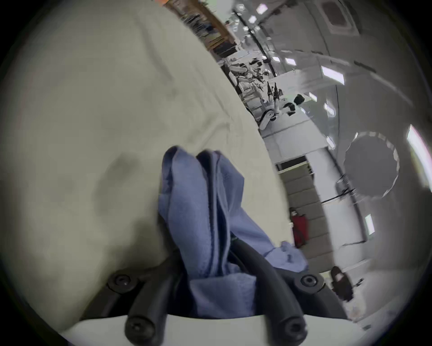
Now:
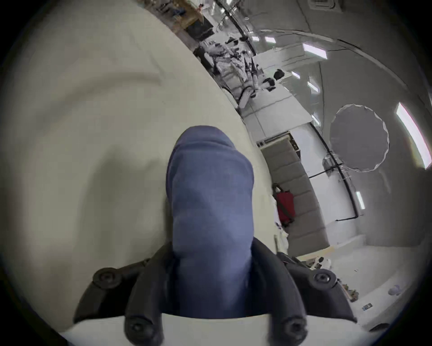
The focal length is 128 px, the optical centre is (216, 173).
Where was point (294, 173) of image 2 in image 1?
[310, 199]
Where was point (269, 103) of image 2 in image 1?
[287, 126]
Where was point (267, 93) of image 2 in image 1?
[287, 117]
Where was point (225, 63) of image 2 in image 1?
[247, 83]
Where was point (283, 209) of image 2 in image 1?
[298, 232]
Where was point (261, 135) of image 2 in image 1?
[278, 157]
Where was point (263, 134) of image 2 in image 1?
[279, 156]
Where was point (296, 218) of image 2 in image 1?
[309, 241]
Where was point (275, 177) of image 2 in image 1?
[292, 202]
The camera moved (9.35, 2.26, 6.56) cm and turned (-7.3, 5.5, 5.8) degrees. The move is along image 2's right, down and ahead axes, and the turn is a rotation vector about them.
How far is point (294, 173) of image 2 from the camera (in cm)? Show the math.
Same point in image 1: (310, 199)
Lens distortion: too large to triangulate
Depth by eye ≈ 103.2 cm
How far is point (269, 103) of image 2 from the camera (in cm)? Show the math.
Same point in image 1: (287, 126)
Lens distortion: too large to triangulate
Depth by eye ≈ 298.0 cm
